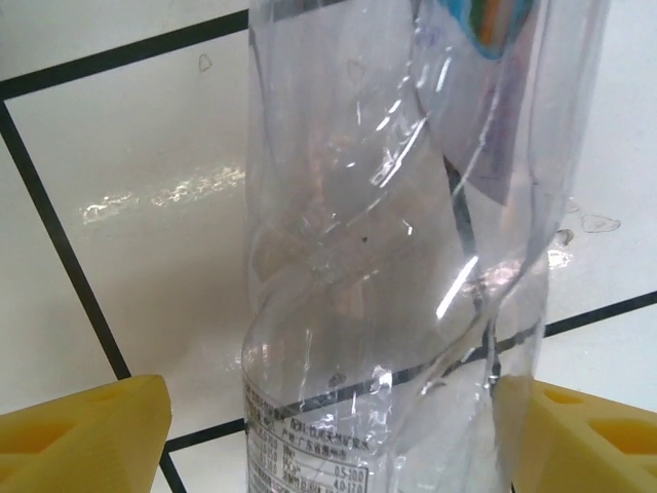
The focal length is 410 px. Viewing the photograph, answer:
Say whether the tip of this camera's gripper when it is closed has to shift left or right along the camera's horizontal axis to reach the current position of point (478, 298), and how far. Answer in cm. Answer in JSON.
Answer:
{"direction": "right", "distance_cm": 3.8}

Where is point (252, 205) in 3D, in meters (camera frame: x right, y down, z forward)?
(-0.019, -0.011, 0.102)

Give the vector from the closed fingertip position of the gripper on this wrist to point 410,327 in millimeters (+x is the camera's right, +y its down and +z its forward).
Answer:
(19, -15, 5)

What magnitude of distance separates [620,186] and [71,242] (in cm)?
14.4

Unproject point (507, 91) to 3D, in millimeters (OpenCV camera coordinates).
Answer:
(45, -39, 99)

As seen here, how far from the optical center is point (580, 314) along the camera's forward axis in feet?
0.385

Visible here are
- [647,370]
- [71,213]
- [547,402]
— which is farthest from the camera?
[647,370]

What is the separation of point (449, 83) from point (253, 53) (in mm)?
47

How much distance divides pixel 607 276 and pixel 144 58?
5.29 inches

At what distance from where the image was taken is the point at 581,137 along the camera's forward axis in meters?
0.105

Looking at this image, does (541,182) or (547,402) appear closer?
(547,402)

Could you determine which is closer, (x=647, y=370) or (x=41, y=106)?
(x=41, y=106)

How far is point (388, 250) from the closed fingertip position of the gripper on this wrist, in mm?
37

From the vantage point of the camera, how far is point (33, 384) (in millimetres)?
108

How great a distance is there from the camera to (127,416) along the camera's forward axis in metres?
0.075

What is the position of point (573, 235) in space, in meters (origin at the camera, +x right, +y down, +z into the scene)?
(0.068, -0.004, 0.111)

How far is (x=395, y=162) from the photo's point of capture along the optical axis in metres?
0.100

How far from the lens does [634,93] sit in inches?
4.06

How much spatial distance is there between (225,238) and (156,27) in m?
0.051

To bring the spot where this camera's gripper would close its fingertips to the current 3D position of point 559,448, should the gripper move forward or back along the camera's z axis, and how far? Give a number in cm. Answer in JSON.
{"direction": "back", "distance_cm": 2.5}

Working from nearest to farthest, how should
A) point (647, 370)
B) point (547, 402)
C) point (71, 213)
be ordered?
point (547, 402) < point (71, 213) < point (647, 370)

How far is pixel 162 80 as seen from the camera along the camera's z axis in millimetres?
93

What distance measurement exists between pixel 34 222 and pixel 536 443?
0.121 m

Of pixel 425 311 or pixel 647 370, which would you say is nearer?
pixel 425 311

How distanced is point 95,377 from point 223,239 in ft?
0.172

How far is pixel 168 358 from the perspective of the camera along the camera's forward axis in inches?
4.32

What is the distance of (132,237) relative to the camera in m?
0.101
